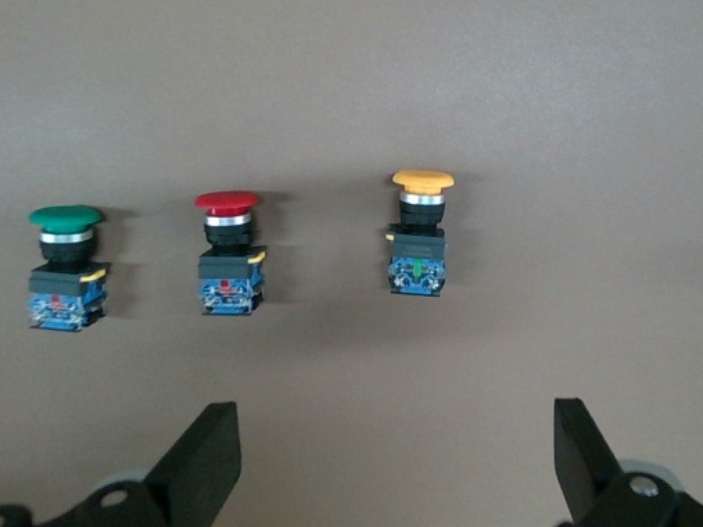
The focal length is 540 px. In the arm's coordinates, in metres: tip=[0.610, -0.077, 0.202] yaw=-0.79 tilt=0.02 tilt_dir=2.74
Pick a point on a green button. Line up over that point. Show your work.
Green button: pixel (60, 219)
Spot straight below the gripper: (417, 272)
Error right in the image: about -0.224 m
Error up in the image: about 0.039 m
Image right, in the arm's axes = (cos(yaw), sin(yaw)) = (cos(-0.79), sin(-0.79)) = (0.704, -0.710)
Image up, in the arm's axes = (-sin(yaw), cos(yaw)) = (0.710, 0.704)
Move = error right * image right + error up * image up = -0.224 * (0.704, -0.710) + 0.039 * (0.710, 0.704) = (-0.130, 0.186) m
Target = tip + move = (0.610, -0.077) + (-0.130, 0.186) = (0.480, 0.109) m
Length of the move = sqrt((-0.130)^2 + 0.186^2) = 0.227 m
Lined up already (within 0.02 m)? 0.227 >= 0.02, so no
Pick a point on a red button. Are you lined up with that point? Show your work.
Red button: pixel (221, 204)
Spot straight below the gripper: (417, 272)
Error right in the image: about -0.122 m
Error up in the image: about 0.046 m
Image right, in the arm's axes = (cos(yaw), sin(yaw)) = (cos(-0.79), sin(-0.79)) = (0.704, -0.710)
Image up, in the arm's axes = (-sin(yaw), cos(yaw)) = (0.710, 0.704)
Move = error right * image right + error up * image up = -0.122 * (0.704, -0.710) + 0.046 * (0.710, 0.704) = (-0.053, 0.119) m
Target = tip + move = (0.610, -0.077) + (-0.053, 0.119) = (0.557, 0.042) m
Length of the move = sqrt((-0.053)^2 + 0.119^2) = 0.130 m
Lined up (within 0.02 m)? 0.130 >= 0.02, so no
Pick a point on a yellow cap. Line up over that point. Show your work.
Yellow cap: pixel (423, 183)
Spot straight below the gripper: (417, 272)
Error right in the image: about 0.005 m
Error up in the image: about 0.057 m
Image right, in the arm's axes = (cos(yaw), sin(yaw)) = (cos(-0.79), sin(-0.79)) = (0.704, -0.710)
Image up, in the arm's axes = (-sin(yaw), cos(yaw)) = (0.710, 0.704)
Move = error right * image right + error up * image up = 0.005 * (0.704, -0.710) + 0.057 * (0.710, 0.704) = (0.044, 0.037) m
Target = tip + move = (0.610, -0.077) + (0.044, 0.037) = (0.654, -0.040) m
Length of the move = sqrt(0.044^2 + 0.037^2) = 0.057 m
Lined up already (within 0.02 m)? 0.057 >= 0.02, so no
